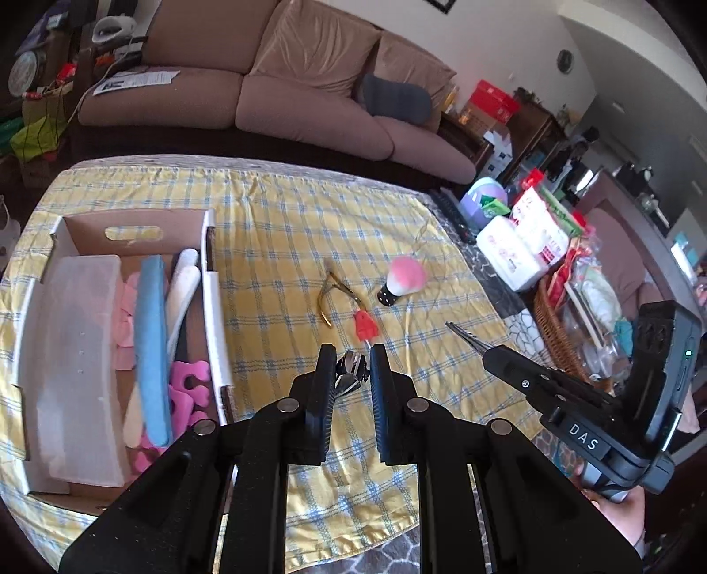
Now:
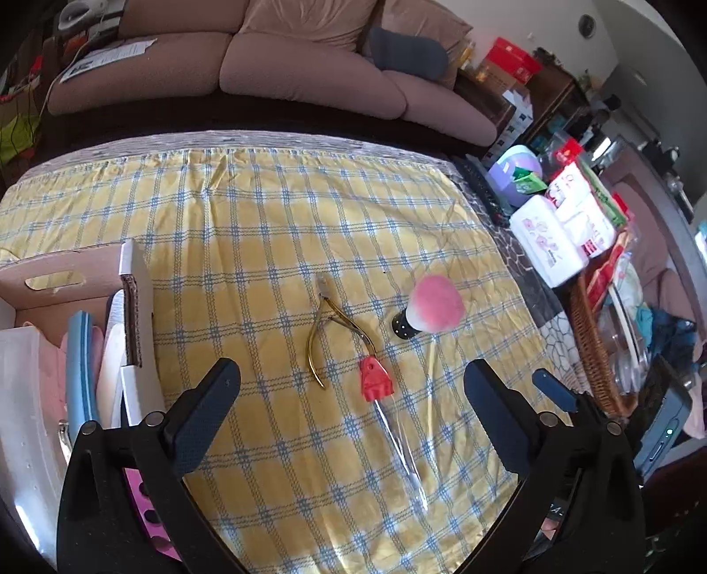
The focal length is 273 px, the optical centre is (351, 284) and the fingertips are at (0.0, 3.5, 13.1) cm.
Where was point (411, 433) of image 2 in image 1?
[394, 368]
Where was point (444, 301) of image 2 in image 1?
[412, 271]
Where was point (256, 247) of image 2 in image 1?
[282, 238]
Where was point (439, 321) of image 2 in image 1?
[409, 281]
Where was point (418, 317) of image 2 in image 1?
[394, 279]
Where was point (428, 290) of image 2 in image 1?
[401, 262]
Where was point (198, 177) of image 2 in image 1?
[239, 189]
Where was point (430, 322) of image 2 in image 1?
[403, 283]
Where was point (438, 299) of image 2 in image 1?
[408, 269]
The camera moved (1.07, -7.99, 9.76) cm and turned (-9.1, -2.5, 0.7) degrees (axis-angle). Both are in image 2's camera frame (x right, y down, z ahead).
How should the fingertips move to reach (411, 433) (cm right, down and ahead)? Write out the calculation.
Match in image 1: (394, 368)
Lens distortion: too large to triangulate
Depth by eye ≈ 20.1 cm
Right of the camera ≈ 5.0 cm
Down from the camera ≈ 12.5 cm
Offset = (right, down, depth) - fingertips = (5.0, 12.5, 20.1) - (0.0, 3.5, 13.1) = (5.0, 9.0, 7.0) cm
Would the fingertips close on that exact spot? no
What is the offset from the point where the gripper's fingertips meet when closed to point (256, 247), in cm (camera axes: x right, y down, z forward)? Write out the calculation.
Match in image 1: (282, 238)
Lens distortion: small
Corrected for the turn = (282, 238) rotated by (9.1, 2.5, -0.7) degrees = (291, 193)
Shift in y = 193 - 247 = -54 px
Pixels from centre = 193 - 284 = -91 px
Depth = (focal length · move down - pixels from centre · move ahead) / shift = (273 · (-7.99) - (-91) · 9.76) / (-54) = (-2181.27 - (-888.16)) / (-54) = -1293.11 / (-54) = 23.9 cm
Right of the camera ≈ -8.8 cm
Down from the camera ≈ -3.4 cm
Offset = (right, down, depth) - fingertips = (-8.8, -3.4, 23.9) - (0.0, 3.5, 13.1) = (-8.8, -6.9, 10.8) cm
Would the fingertips close on that exact spot? no
